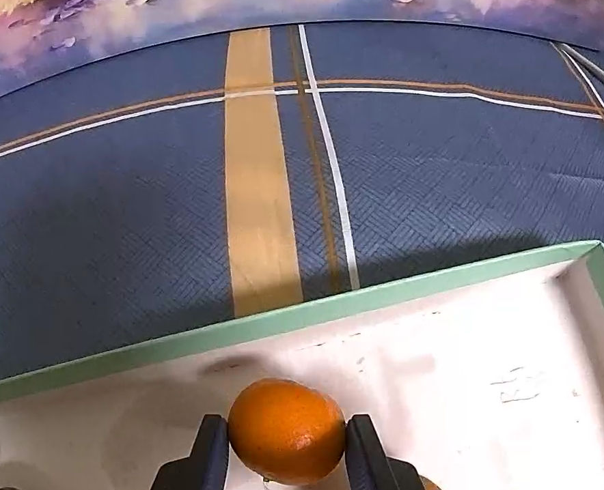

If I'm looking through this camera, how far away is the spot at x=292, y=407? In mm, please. 107
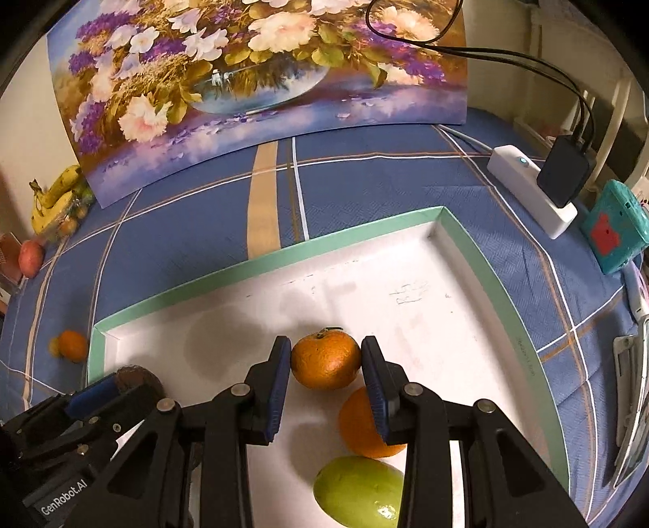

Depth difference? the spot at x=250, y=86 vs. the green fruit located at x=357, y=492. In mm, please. 142
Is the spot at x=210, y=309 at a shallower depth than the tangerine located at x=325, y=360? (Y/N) N
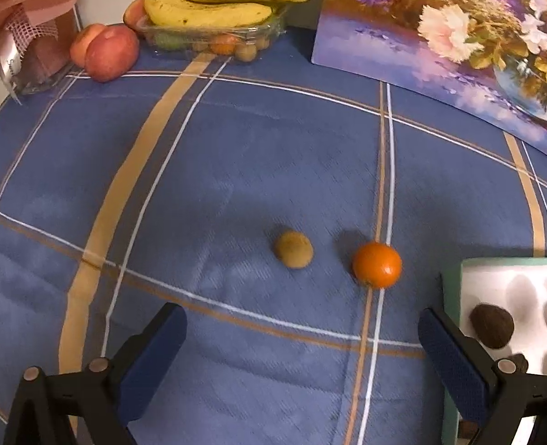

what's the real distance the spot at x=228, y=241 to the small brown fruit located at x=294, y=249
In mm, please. 52
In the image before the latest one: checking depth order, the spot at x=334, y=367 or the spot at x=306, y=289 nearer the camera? spot at x=334, y=367
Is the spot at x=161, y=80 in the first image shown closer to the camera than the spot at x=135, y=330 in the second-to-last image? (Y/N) N
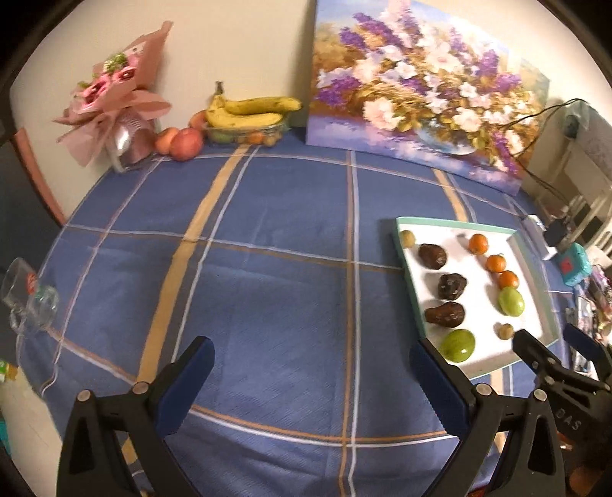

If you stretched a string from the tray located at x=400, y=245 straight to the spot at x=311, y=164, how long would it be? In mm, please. 236
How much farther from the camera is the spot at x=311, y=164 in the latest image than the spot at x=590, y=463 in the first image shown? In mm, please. 293
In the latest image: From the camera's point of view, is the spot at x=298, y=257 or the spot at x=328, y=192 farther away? spot at x=328, y=192
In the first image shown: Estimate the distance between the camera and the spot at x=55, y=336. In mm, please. 149
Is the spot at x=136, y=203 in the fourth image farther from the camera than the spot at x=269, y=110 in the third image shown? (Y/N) Y
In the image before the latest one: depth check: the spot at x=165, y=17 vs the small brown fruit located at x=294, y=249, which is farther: spot at x=165, y=17
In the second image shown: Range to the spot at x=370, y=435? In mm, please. 92
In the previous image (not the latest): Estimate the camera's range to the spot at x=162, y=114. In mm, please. 259
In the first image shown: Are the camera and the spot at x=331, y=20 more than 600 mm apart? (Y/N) N
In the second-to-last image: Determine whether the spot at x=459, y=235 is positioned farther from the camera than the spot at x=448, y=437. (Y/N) Y
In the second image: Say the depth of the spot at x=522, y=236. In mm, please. 167
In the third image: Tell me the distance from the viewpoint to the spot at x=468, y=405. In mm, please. 56
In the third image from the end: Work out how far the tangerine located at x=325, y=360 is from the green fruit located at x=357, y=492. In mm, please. 64
